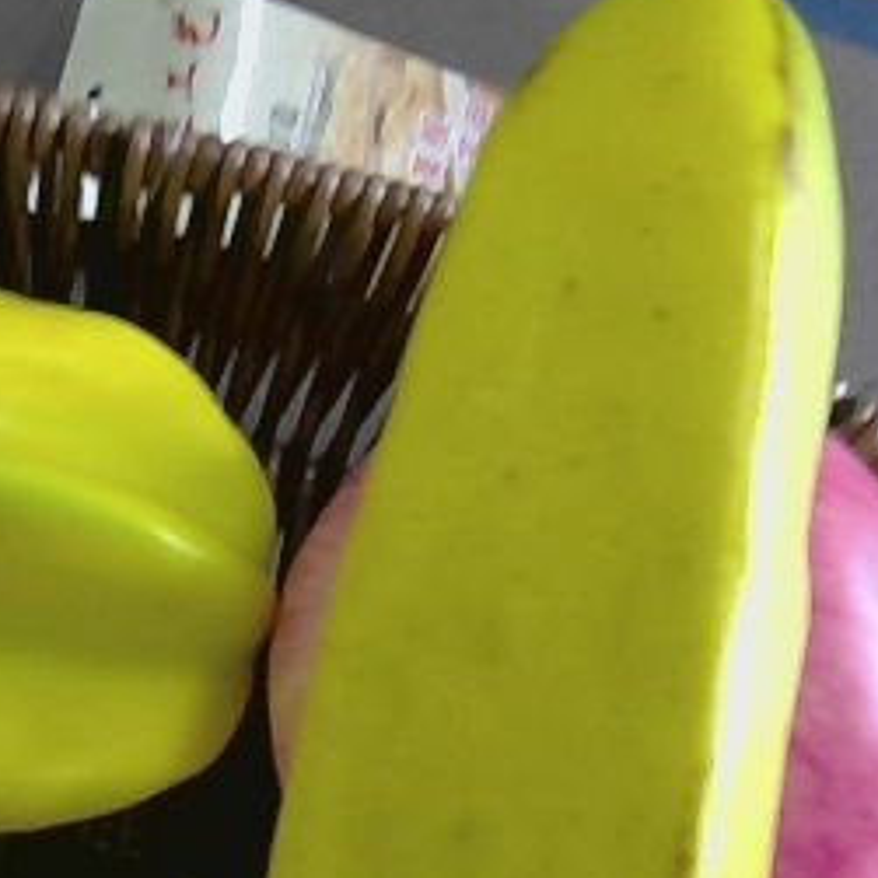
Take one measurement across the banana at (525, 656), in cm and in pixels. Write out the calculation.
Actual size ≈ 3.8 cm
Edge pixels: (328, 621), (793, 705)
Size in pixels = √((793 - 328)² + (705 - 621)²) = 473 px
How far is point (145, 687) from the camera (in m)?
0.180
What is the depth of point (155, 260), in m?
0.224
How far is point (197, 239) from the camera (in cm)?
22.3
